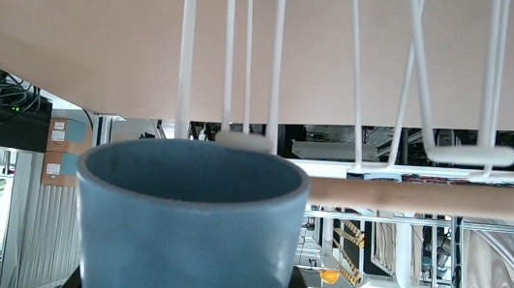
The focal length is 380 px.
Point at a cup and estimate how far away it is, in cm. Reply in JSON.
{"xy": [192, 223], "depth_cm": 9.0}
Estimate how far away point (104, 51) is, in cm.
49.4
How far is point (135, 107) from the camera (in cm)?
81.4
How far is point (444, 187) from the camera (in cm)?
16.1
